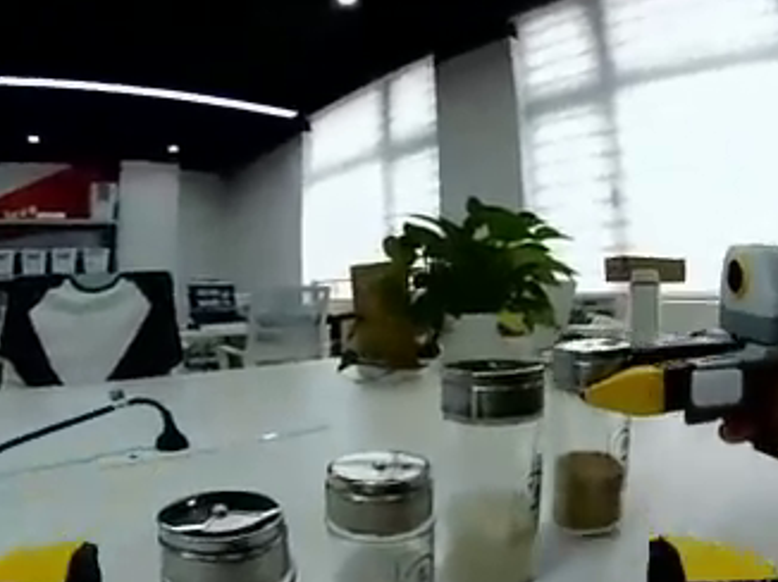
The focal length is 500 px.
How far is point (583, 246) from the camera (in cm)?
243.7
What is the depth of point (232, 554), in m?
0.134
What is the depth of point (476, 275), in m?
0.963
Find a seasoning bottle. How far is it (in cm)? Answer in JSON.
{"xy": [227, 568], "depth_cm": 13.3}
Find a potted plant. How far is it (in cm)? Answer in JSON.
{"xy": [476, 273], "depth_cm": 96.2}
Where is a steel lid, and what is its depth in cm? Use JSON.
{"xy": [375, 487], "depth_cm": 18.5}
